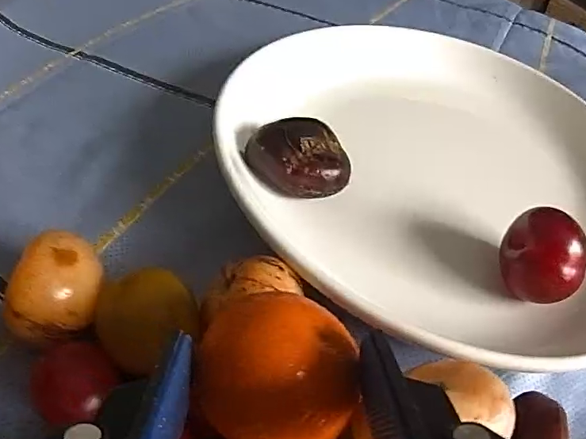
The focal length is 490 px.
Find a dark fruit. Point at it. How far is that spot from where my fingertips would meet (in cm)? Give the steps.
Where the fingertips would meet: at (277, 358), depth ≈ 12.9 cm
Dark fruit: at (299, 158), depth ≈ 21.3 cm
Ahead = object depth - fingertip depth = 21.3 - 12.9 = 8.4 cm
Right of the fingertips ≈ 1.0 cm
Down from the fingertips ≈ -6.6 cm
Total distance = √(ahead² + right² + down²) = √(8.4² + 1.0² + (-6.6)²) = 10.7 cm
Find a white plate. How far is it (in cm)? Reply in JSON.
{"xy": [440, 100], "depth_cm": 30.3}
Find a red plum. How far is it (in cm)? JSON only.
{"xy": [545, 254], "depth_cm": 17.3}
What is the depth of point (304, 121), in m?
0.228
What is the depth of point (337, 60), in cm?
29.7
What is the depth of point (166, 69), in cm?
31.8
